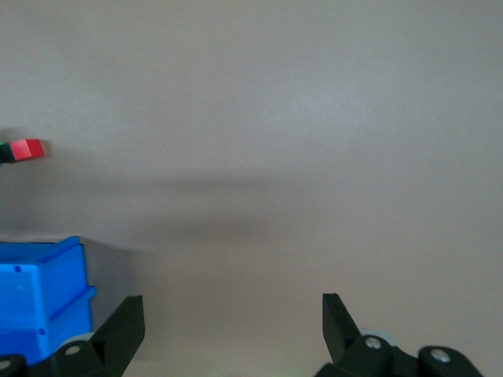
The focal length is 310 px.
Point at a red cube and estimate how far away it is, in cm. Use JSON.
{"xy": [31, 148], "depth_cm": 58.5}
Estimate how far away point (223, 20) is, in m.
0.550
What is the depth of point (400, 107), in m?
0.548
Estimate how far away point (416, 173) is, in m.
0.566
